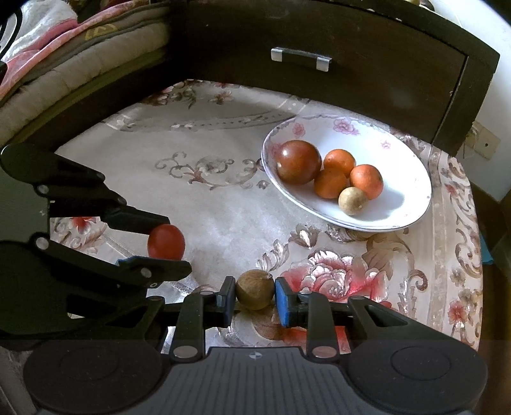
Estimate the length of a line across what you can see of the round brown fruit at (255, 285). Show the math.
Physical span: about 2.6 cm
Opposite edges: (255, 269), (255, 310)
Span in pixels = 310 - 269 = 41 px
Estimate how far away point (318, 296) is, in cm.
9.8
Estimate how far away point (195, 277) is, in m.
0.184
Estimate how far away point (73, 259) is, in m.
0.086
